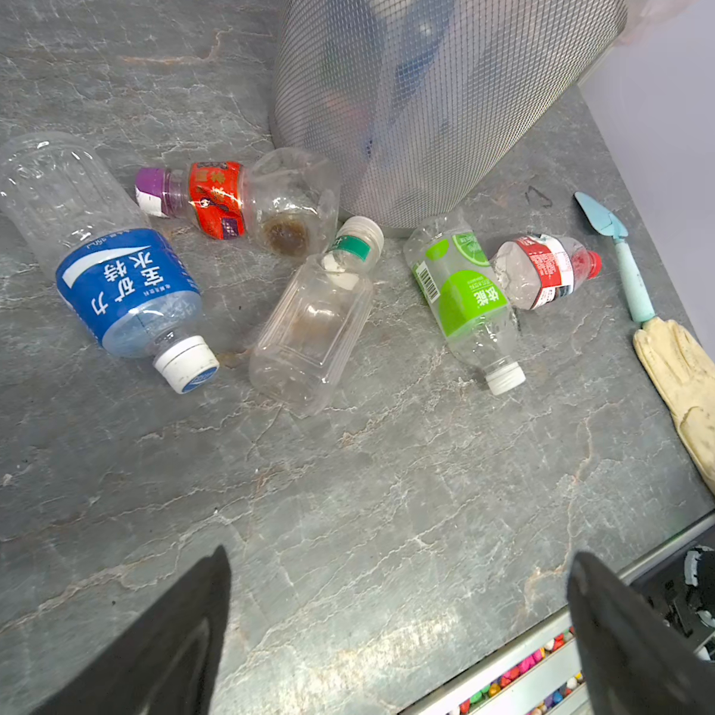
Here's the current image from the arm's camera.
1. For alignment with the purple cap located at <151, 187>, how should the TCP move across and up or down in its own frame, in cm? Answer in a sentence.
Move the gripper 16.6 centimetres to the left and 5.7 centimetres up.
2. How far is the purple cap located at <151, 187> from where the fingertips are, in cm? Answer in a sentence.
The Euclidean distance from the gripper fingertips to the purple cap located at <151, 187> is 30.3 centimetres.
